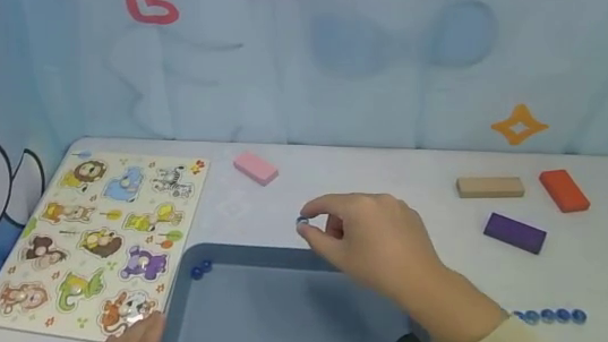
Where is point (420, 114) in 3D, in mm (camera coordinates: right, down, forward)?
(155, -86, 754)

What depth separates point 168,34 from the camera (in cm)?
66.4

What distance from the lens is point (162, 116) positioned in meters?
0.80

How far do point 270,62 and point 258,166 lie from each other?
168 millimetres

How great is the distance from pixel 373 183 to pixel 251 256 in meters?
0.20

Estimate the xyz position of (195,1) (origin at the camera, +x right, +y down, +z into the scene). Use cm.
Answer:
(-13.0, -22.6, 62.1)

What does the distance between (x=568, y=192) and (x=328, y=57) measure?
344mm

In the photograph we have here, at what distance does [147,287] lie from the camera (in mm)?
656

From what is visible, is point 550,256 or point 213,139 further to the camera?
point 213,139

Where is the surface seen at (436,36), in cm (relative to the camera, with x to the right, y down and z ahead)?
(15.5, -17.7, 64.9)

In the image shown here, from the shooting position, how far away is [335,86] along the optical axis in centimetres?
72.6

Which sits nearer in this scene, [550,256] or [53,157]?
[550,256]

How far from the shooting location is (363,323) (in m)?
0.63

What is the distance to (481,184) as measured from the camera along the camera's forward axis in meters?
0.74

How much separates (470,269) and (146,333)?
0.37 metres

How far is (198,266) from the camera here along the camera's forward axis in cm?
66.5

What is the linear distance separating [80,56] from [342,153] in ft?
1.31

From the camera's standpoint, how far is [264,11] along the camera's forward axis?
629mm

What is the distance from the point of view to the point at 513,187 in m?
0.73

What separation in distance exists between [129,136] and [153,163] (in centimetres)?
7.7
